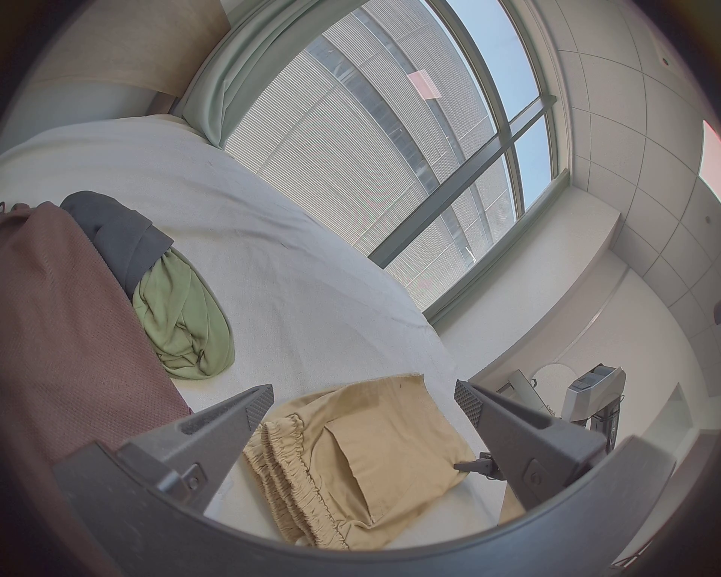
Measured from the camera, the closer of the point at 330,328 and the point at 391,408 is the point at 391,408.
Judging by eye, the point at 287,256 is 0.468 m from the camera.
The point at 330,328 and the point at 287,256 are 0.218 m apart.
Of the point at 411,341 and the point at 493,262, the more distant from the viewpoint is the point at 493,262.
In the real scene, the point at 493,262 and the point at 465,328 are separated by 0.799 m, point to point.
Along the camera's viewing axis, the point at 465,328 is 1.932 m out.
